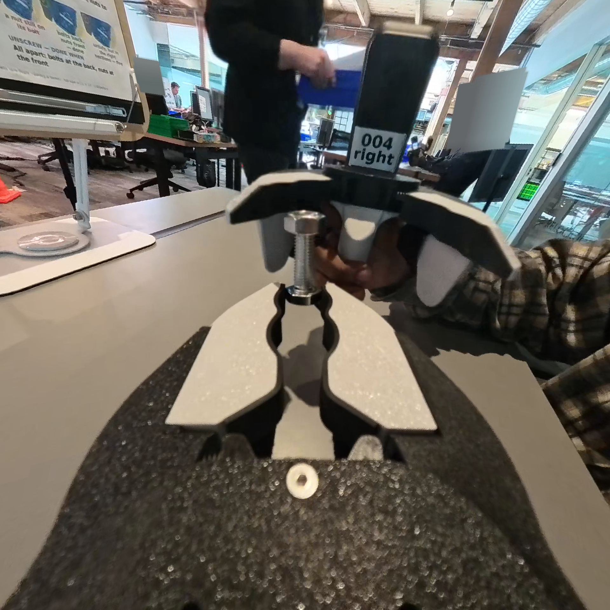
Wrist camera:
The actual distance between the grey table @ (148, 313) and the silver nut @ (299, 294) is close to 233 millimeters.
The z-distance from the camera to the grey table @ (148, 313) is 283 millimeters.
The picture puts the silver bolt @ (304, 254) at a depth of 118 millimeters.
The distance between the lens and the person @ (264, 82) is 979 millimeters.
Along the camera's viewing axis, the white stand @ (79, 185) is 383 millimeters out.
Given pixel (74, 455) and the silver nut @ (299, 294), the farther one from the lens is pixel (74, 455).
